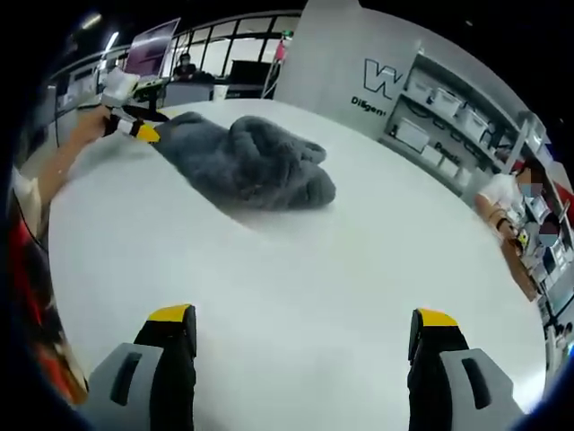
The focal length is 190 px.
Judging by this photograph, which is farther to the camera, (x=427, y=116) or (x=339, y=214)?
(x=427, y=116)

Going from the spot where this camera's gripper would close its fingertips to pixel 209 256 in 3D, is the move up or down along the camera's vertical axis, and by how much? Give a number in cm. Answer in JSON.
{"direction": "up", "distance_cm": 2.3}

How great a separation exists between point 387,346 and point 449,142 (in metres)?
2.831

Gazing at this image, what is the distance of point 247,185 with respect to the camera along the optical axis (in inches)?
8.07

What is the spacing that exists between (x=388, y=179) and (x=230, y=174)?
1.462 feet

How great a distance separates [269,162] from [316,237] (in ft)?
0.346

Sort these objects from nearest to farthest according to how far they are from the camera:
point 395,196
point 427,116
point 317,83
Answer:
point 395,196 < point 427,116 < point 317,83

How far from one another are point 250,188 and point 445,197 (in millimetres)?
823

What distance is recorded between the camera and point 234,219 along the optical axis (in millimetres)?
218

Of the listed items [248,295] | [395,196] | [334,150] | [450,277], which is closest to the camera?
[248,295]

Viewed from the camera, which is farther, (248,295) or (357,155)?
(357,155)

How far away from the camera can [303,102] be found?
7.898 ft

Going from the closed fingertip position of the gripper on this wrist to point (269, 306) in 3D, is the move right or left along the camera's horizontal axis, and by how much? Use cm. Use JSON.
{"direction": "left", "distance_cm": 3.6}

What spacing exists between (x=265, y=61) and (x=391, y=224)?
3.831 metres

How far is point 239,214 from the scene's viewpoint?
22.7 cm

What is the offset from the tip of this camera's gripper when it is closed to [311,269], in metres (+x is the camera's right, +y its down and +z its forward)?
(0.003, -0.006, 0.069)

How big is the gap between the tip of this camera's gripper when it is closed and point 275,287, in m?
0.054

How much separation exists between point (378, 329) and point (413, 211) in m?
0.331

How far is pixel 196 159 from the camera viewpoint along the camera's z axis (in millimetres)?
246

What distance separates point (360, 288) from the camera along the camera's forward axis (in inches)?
7.64

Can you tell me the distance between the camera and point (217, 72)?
124.56 inches

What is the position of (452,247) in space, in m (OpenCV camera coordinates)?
(0.364, 0.056, 0.335)

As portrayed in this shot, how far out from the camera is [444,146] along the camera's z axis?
72.86 inches

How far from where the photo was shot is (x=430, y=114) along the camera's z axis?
5.722ft

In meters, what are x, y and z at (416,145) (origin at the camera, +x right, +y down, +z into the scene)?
(1.402, -0.927, 1.783)

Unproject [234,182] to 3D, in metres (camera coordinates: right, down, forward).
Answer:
(-0.074, -0.048, 0.211)

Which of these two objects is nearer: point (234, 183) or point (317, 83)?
point (234, 183)
